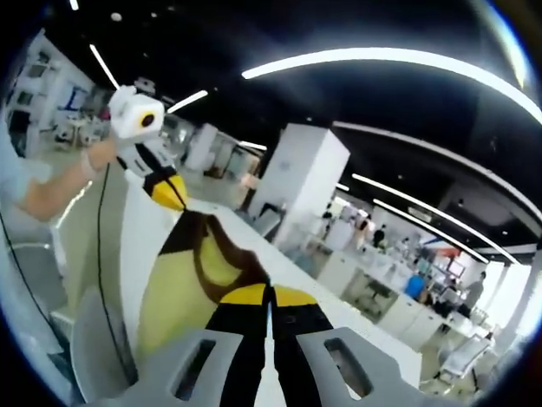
Could you check which is nearer to the camera, the spot at (x=345, y=301) or the table near (x=146, y=239)? Format: JSON
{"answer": "table near (x=146, y=239)"}
Nearer to camera: the spot at (x=349, y=253), or the spot at (x=364, y=69)? Format: JSON
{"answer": "spot at (x=364, y=69)"}
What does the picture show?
A wide-angle view of a gripper holding a yellow-green and brown cloth over a white table in a large office, with a second hand-held gripper on the left.
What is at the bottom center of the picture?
Gripper jaws with yellow tips
Can you measure the table near (x=146, y=239) to the spot at (x=379, y=273) (meters)? Format: JSON
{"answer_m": 2.52}
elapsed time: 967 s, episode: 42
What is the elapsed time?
967 s
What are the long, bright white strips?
Ceiling lights
